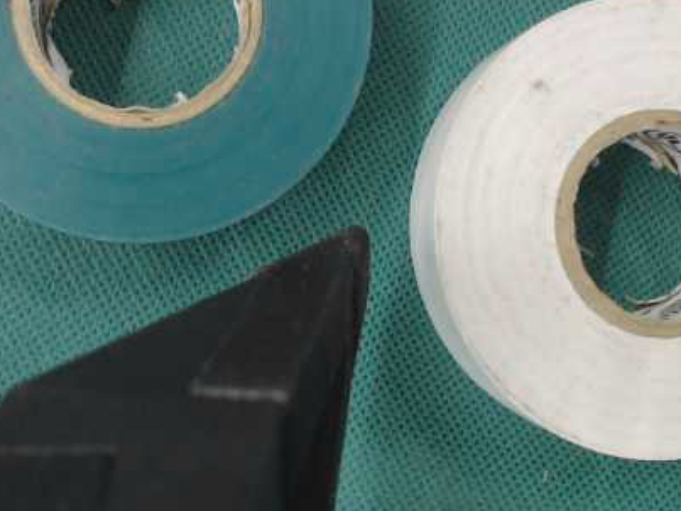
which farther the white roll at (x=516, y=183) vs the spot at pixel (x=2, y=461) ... the white roll at (x=516, y=183)
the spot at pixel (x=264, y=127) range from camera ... 6.6 in
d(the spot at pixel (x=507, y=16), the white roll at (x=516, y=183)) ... 1.4 in
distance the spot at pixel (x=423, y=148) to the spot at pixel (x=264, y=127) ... 1.3 in
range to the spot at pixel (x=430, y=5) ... 7.5 in
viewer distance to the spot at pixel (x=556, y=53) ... 6.8 in
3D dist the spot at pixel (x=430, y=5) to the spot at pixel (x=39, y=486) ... 5.3 in
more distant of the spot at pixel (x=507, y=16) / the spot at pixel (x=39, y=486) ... the spot at pixel (x=507, y=16)
